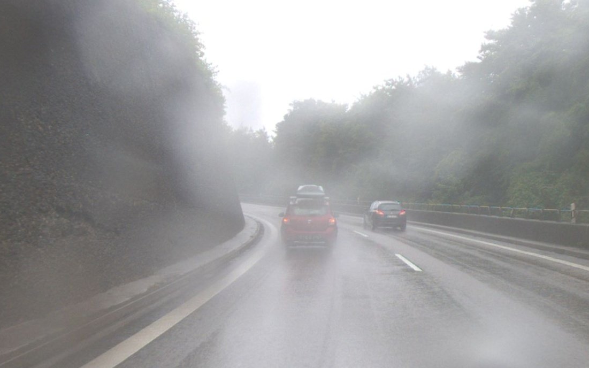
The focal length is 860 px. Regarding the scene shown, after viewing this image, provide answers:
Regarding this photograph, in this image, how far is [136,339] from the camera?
982 cm

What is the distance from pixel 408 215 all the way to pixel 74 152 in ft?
103

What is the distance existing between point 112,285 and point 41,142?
102 inches

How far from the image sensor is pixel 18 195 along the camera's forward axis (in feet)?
35.5

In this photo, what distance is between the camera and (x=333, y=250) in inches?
973

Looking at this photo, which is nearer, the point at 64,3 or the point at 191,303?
the point at 191,303

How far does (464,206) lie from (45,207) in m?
54.6

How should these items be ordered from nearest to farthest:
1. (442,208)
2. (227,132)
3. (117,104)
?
(117,104)
(227,132)
(442,208)

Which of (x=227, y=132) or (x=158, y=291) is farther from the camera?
(x=227, y=132)

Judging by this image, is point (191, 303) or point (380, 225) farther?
point (380, 225)

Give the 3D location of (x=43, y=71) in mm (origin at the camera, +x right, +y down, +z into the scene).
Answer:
(-3702, -1589, 13240)

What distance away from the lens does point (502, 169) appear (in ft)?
215

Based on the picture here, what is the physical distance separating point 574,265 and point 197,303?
1110 cm

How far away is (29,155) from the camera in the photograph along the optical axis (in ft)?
37.7

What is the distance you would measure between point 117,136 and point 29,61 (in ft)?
13.8

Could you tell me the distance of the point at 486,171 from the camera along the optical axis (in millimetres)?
68912

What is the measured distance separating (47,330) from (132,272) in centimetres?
551

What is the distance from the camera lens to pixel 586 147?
159ft

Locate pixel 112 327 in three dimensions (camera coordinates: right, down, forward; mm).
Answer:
(-2206, 1666, 10759)

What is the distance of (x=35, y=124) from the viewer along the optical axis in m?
12.1

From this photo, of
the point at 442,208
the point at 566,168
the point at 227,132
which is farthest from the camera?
the point at 442,208

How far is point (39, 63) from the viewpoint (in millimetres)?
13222

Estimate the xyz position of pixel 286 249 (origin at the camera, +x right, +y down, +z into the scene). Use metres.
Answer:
(-0.21, 1.80, 24.90)
